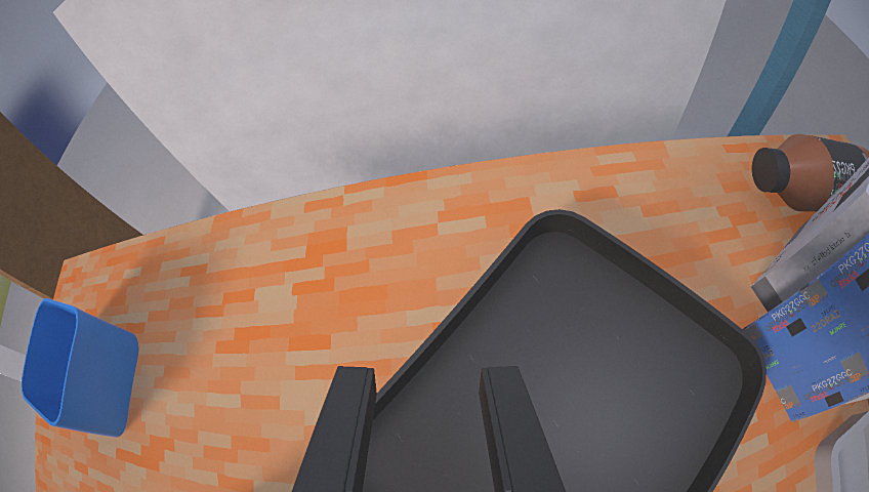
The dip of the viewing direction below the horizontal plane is 61 deg.
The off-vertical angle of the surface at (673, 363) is 90 deg.
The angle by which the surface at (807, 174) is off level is 50 deg.
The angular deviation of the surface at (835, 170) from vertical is 59 deg.
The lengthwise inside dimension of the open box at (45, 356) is 95 mm.
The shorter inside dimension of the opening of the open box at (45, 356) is 84 mm.
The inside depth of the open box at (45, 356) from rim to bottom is 59 mm.
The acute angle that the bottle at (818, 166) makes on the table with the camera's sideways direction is 2 deg.
